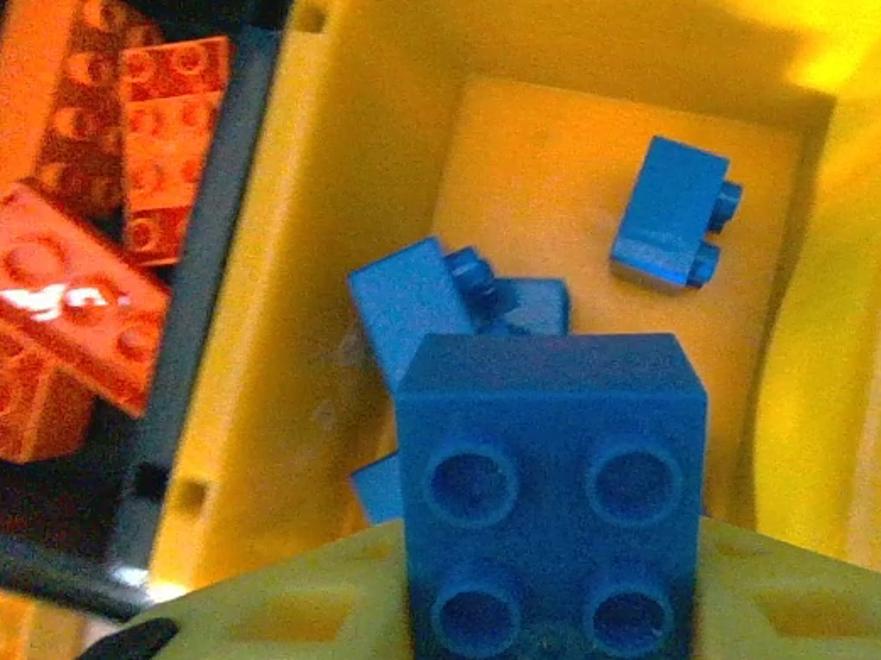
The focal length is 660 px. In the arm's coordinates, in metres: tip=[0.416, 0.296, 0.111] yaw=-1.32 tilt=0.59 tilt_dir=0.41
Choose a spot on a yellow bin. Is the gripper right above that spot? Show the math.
Yellow bin: pixel (491, 53)
Where the gripper would land: (550, 550)
Gap right in the picture ≈ -0.021 m
Gap up in the picture ≈ 0.110 m
Picture right, in the arm's axes = (cos(yaw), sin(yaw)) = (cos(-1.32), sin(-1.32)) = (0.248, -0.969)
Picture up, in the arm's axes = (-sin(yaw), cos(yaw)) = (0.969, 0.248)
Move = gap right × picture right + gap up × picture up = -0.021 × (0.248, -0.969) + 0.110 × (0.969, 0.248) = (0.101, 0.048) m
Target = tip + move = (0.416, 0.296) + (0.101, 0.048) = (0.517, 0.344) m
Distance to move = √(0.101² + 0.048²) = 0.112 m
Lined up (within 0.02 m)? 0.112 ≥ 0.02, so no
